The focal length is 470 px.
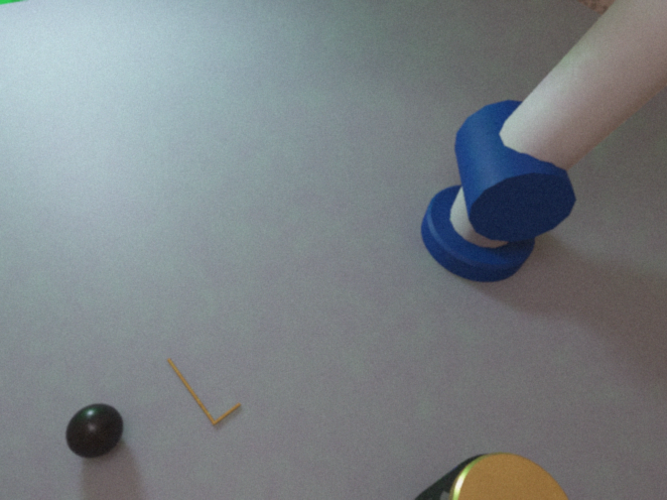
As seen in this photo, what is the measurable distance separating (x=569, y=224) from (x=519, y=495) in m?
0.432

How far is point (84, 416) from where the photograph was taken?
1.240ft

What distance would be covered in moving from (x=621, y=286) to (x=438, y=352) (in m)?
0.264

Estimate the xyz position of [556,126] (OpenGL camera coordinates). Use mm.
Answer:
(197, 109, -415)

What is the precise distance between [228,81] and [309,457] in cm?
56.4

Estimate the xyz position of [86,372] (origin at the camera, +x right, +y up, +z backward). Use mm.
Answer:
(-229, -114, -441)

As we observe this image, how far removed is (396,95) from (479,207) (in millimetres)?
365

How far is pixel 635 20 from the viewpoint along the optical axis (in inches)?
13.84

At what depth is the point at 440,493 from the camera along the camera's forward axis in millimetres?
311

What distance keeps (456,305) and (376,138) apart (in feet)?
0.943

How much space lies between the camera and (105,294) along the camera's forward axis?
492 millimetres

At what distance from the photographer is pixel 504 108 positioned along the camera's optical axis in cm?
48.6

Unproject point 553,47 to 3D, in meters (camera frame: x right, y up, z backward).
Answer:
(0.431, 0.398, -0.918)

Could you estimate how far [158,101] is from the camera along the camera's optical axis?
68.7 centimetres

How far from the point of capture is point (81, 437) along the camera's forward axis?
37.0 cm

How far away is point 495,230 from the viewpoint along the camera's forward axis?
0.492m

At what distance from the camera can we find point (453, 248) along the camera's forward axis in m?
0.534
